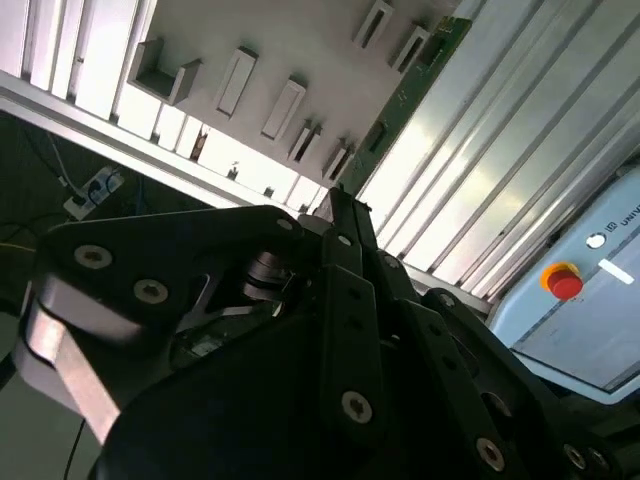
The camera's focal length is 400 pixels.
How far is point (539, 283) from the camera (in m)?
0.409
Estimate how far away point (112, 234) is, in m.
0.081
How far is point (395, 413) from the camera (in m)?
0.078
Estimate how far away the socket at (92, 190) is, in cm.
128.0
